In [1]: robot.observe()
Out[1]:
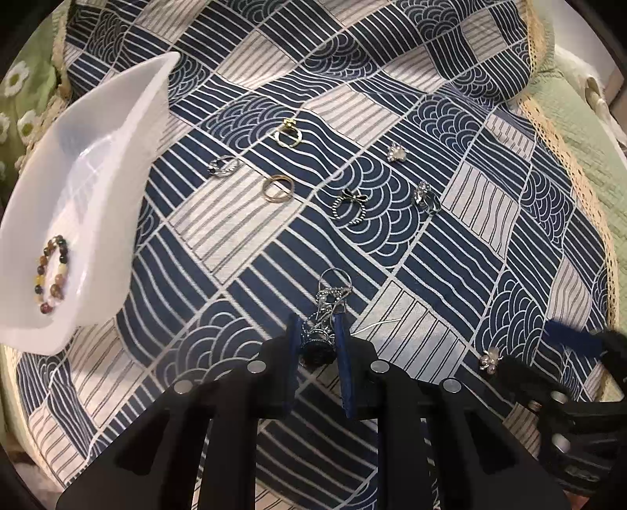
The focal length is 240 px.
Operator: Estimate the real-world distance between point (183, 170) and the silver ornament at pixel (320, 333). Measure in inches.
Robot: 6.4 in
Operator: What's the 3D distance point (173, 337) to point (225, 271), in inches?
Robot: 2.1 in
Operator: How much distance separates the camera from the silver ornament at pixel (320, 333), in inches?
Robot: 5.0 in
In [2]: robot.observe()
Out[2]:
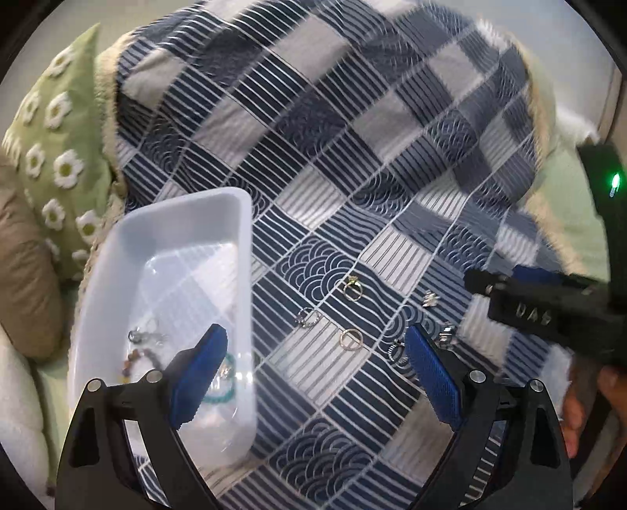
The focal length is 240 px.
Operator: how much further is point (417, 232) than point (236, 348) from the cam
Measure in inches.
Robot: 5.7 in
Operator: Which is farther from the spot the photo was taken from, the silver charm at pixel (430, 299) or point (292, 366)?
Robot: The silver charm at pixel (430, 299)
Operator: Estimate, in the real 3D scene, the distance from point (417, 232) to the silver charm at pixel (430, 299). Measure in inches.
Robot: 3.9 in
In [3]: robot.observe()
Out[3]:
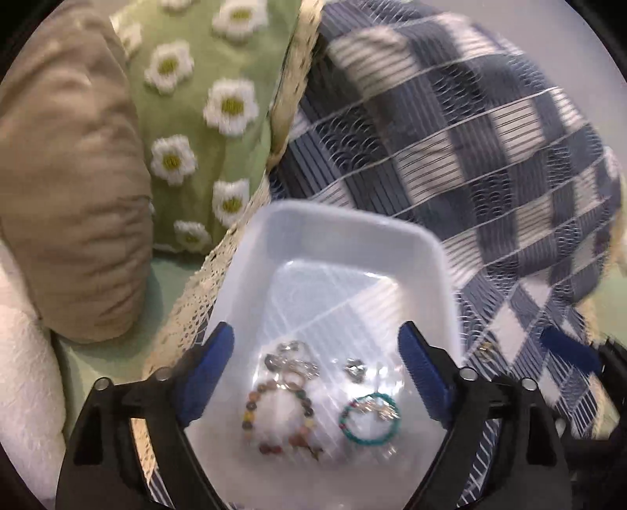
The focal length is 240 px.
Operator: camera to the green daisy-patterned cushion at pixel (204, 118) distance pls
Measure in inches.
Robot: 6.0 in
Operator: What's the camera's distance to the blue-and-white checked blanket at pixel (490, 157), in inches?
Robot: 8.6 in
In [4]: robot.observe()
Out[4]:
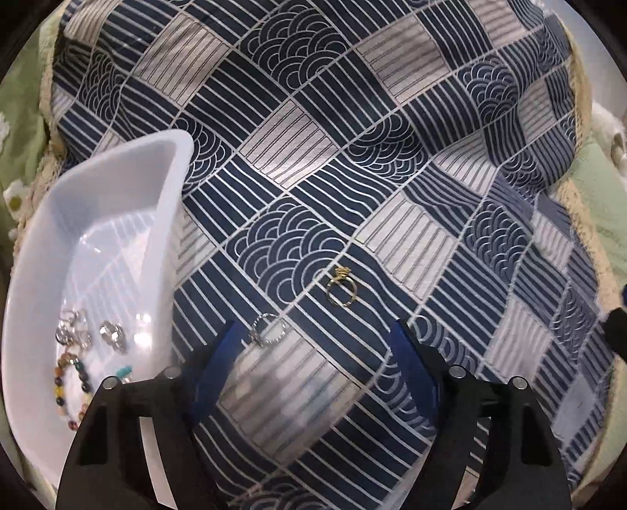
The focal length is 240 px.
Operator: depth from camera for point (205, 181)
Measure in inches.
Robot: 8.3 in
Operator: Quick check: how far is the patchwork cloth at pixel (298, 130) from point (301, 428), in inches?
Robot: 9.6 in
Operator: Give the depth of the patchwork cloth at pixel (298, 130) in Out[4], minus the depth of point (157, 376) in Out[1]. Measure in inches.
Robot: 3.7 in
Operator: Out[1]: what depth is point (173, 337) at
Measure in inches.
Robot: 4.8 in
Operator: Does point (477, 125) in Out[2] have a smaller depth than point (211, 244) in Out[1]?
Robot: No
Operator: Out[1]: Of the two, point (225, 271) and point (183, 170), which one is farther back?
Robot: Point (183, 170)
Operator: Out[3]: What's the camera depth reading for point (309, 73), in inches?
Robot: 8.0 in
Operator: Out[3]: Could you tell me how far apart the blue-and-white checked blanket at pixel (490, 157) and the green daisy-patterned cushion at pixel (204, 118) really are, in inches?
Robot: 12.3 in
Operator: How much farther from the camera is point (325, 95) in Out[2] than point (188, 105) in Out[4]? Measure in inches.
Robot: 2.9 in
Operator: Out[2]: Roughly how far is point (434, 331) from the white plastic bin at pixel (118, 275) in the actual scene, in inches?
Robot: 15.2 in
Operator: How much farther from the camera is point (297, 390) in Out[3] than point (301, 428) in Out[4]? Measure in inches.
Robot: 3.2 in
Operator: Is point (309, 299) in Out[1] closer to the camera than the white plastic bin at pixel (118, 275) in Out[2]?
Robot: Yes
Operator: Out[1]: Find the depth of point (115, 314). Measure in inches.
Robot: 4.6 in
